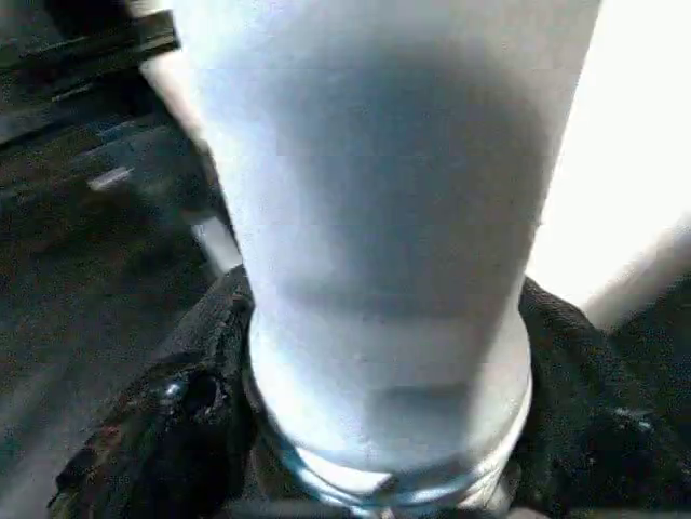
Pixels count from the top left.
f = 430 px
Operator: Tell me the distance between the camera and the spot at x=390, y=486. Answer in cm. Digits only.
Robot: 7.3
